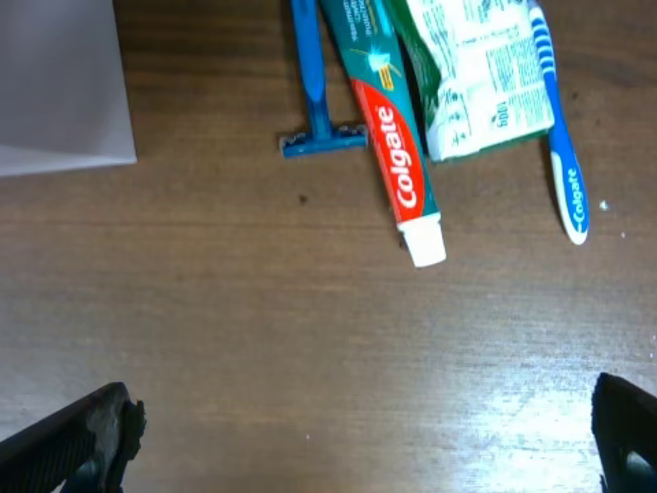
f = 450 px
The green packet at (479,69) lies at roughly 186 millimetres from the camera.
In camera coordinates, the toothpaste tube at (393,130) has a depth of 201 millimetres.
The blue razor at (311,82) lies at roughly 203 millimetres from the camera.
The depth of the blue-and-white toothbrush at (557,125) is 205 millimetres.
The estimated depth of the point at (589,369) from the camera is 231 millimetres.
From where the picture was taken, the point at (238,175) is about 227 millimetres away.
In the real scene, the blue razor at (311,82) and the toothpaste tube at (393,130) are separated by 44 millimetres, point to point.
